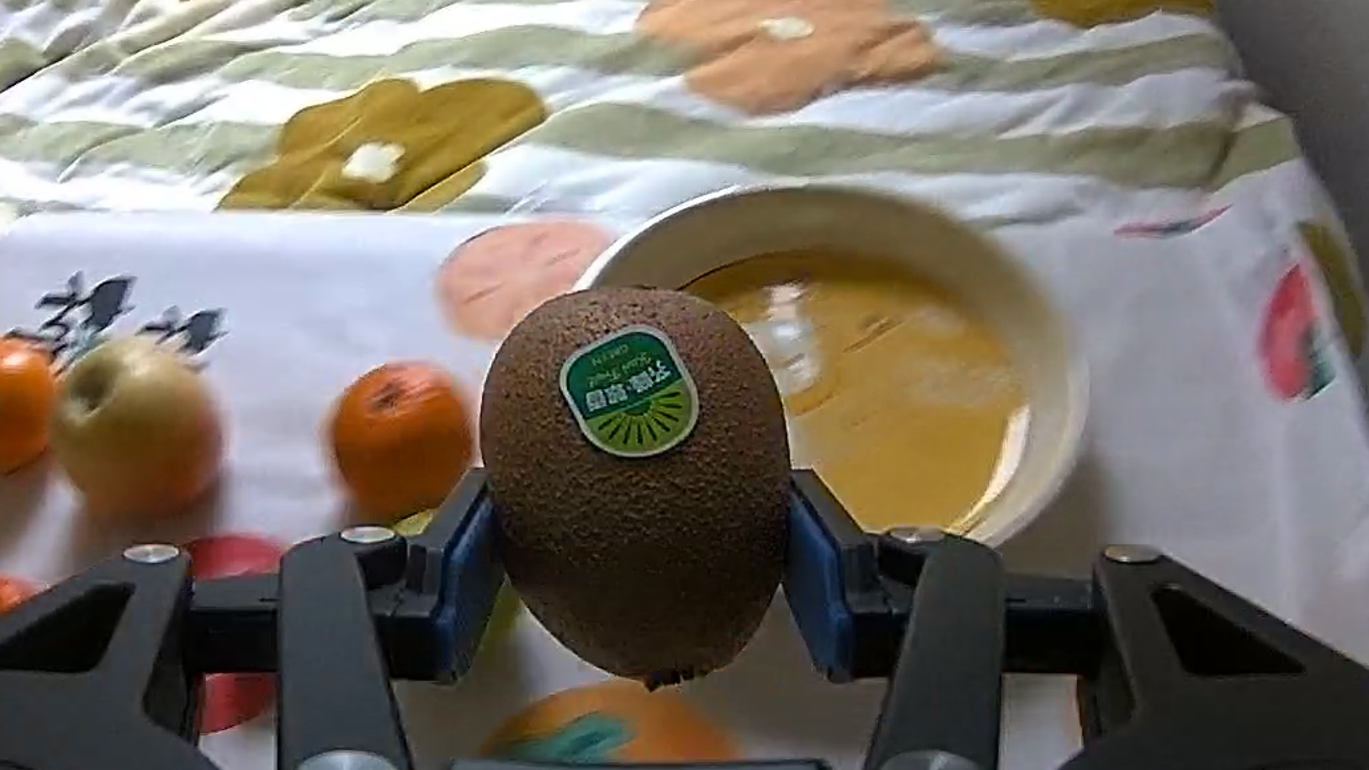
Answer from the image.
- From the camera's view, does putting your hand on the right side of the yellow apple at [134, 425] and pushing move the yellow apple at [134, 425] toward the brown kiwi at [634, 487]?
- No
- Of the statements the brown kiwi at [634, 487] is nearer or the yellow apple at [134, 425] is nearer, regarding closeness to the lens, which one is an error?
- The yellow apple is nearer
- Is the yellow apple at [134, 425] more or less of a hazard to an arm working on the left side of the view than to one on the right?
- More
